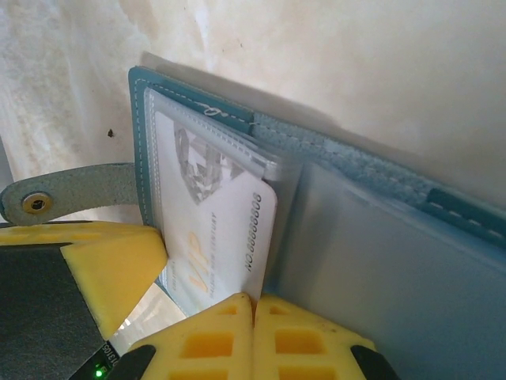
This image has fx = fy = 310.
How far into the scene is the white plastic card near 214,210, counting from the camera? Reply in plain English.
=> Measured from the camera, the white plastic card near 214,210 is 8.9cm away.
